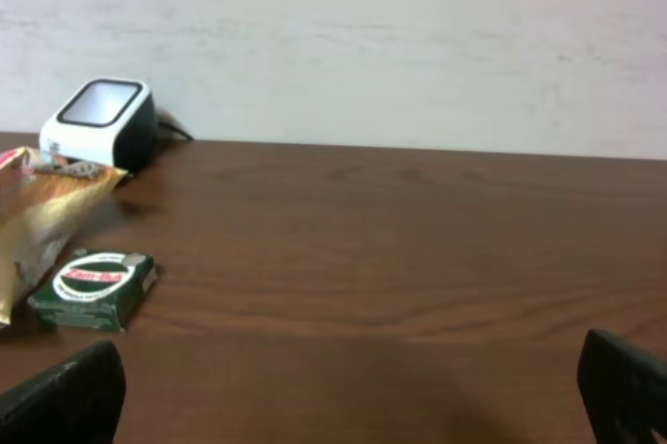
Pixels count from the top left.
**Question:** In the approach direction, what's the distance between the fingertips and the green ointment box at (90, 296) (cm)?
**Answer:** Around 18.8 cm

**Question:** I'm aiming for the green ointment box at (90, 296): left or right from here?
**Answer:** Left

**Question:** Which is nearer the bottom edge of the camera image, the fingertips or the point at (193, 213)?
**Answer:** The fingertips

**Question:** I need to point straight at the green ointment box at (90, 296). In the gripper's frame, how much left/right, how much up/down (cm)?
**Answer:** Left by 17.7 cm, down by 11.2 cm

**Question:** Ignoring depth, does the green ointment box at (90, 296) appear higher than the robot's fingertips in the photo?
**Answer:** Yes

